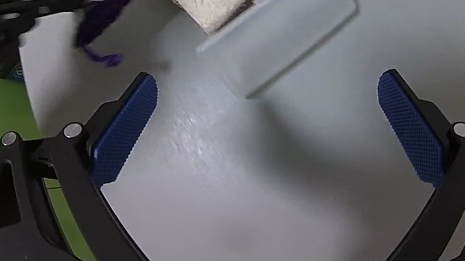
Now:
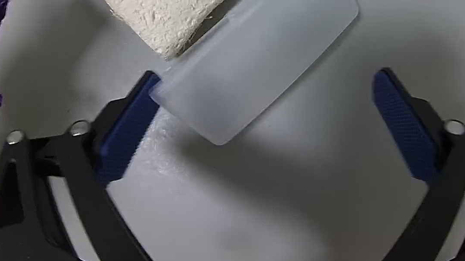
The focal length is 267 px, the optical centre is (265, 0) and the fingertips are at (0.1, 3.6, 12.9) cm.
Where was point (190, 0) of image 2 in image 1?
out of view
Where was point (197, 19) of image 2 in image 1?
[234, 5]
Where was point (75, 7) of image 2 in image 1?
out of view
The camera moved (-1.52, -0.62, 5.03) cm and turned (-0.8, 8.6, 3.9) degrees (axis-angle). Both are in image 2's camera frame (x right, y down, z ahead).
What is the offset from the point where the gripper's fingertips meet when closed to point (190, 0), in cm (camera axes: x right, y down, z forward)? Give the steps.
Match in image 1: out of view, so can't triangulate
Estimated depth ≈ 13.6 cm
Right of the camera = (x - centre x) × depth / focal length = (190 - 265) × 13.6 / 267 = -3.8 cm
Down from the camera = (y - centre y) × depth / focal length = (0 - 0) × 13.6 / 267 = 0.0 cm
From the fingertips = (right, down, depth) - fingertips = (-3.8, 0.0, 13.6) - (0.1, 3.6, 12.9) = (-3.9, -3.6, 0.7) cm
Is that point where the fingertips would close? no
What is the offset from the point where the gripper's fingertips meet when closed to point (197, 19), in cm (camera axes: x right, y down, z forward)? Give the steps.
Match in image 1: (234, 5)
Lens distortion: small
Without the rotation = (234, 5) rotated by (0.8, -8.6, -3.9) degrees = (193, 5)
Disparity in y = 5 - 19 = -14 px
Pixels from centre = 5 - 0 = 5 px
Depth = (focal length × move down - pixels from centre × move ahead) / disparity = (267 × (-0.62) - 5 × 5.03) / (-14) = (-165.54 - 25.15) / (-14) = -190.69 / (-14) = 13.6 cm
Right of the camera = (x - centre x) × depth / focal length = (197 - 265) × 13.6 / 267 = -3.5 cm
Down from the camera = (y - centre y) × depth / focal length = (19 - 0) × 13.6 / 267 = 1.0 cm
From the fingertips = (right, down, depth) - fingertips = (-3.5, 1.0, 13.6) - (0.1, 3.6, 12.9) = (-3.6, -2.6, 0.7) cm
Is that point where the fingertips would close? no
